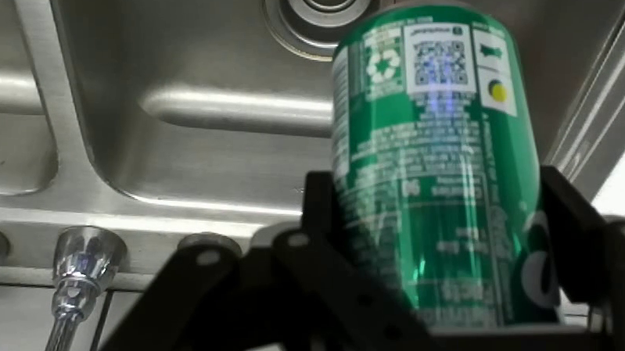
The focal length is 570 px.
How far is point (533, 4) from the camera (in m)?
0.462
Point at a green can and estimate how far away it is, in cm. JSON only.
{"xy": [436, 166], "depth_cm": 13.5}
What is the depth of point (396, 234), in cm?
13.3
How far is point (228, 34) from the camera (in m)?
0.513
